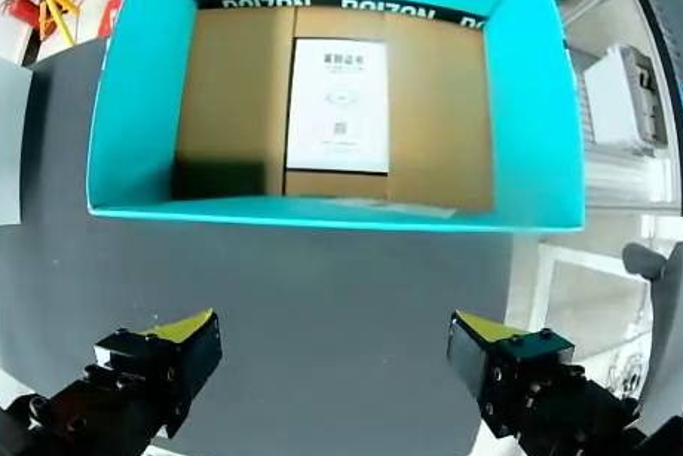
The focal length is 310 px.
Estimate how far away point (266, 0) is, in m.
0.324
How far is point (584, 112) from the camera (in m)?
1.016
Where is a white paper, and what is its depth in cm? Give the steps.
Location: (340, 75)
Endpoints: (290, 105), (386, 105)
Apparent size = 386 - 290 = 96 px
Actual size ≈ 11.1 cm
Depth = focal length × actual size / apparent size = 310 × 11.1 / 96 = 35.8 cm
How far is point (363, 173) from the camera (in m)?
0.347
